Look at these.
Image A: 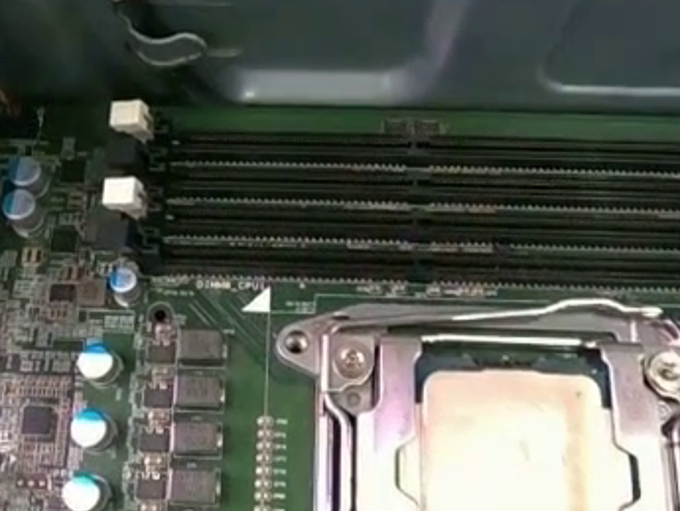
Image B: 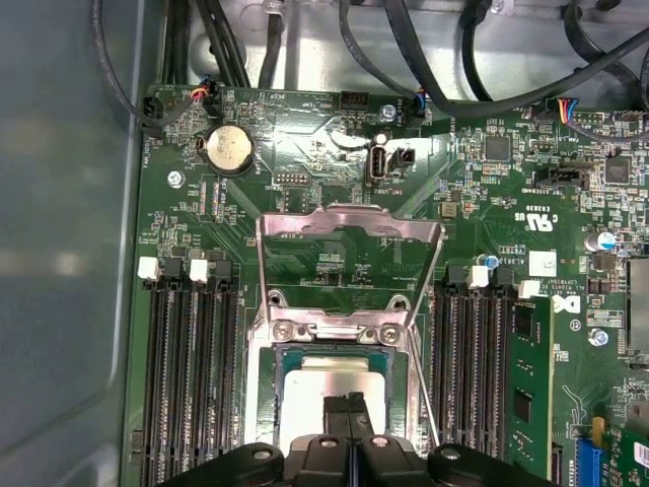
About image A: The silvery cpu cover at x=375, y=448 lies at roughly 16.8 cm from the camera.
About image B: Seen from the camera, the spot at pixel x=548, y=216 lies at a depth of 18.6 cm.
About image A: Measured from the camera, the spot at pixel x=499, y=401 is 17.2 cm away.
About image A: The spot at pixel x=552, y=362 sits 17.9 cm from the camera.
